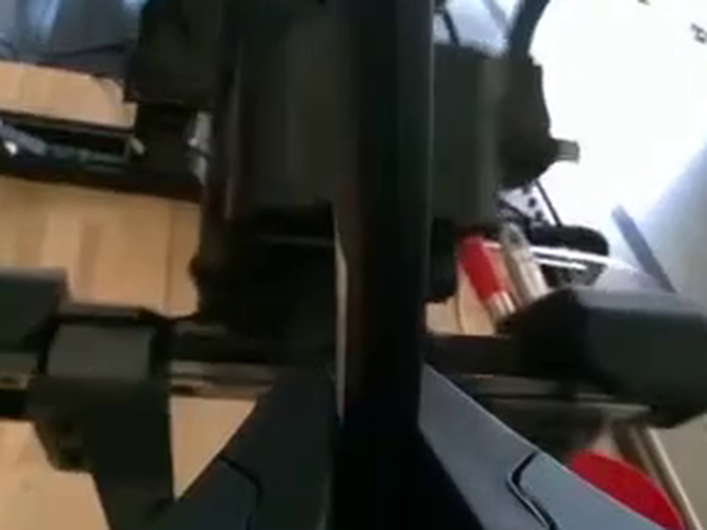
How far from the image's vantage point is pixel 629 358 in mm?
178

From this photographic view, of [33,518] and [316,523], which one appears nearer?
[316,523]

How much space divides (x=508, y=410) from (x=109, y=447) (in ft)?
0.277

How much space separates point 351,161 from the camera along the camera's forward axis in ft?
0.242

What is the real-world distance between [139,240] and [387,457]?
1.969 feet

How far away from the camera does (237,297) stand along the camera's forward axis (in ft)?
0.581

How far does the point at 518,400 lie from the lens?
182 mm

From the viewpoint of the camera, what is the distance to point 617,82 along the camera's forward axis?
11.204 feet

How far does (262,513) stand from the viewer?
0.064 meters

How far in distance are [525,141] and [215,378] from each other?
8.4 cm

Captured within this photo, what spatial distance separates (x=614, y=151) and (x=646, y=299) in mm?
2912

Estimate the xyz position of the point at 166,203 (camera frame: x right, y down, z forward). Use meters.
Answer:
(-0.166, -0.054, 0.699)

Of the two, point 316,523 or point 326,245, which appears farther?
point 326,245

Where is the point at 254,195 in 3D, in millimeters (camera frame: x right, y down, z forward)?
(-22, -15, 173)

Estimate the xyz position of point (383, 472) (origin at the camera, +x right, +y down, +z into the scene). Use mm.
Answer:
(3, 21, 83)

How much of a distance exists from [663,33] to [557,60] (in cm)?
89.1

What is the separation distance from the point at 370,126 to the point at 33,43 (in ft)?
8.071

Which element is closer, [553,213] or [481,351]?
[481,351]

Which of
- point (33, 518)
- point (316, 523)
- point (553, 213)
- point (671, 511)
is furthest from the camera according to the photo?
point (553, 213)

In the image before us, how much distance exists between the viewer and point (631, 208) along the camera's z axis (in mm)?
2671

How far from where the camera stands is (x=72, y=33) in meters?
2.350

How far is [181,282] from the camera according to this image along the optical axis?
0.630 meters

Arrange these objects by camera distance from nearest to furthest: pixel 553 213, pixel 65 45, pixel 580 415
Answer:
pixel 580 415 < pixel 553 213 < pixel 65 45
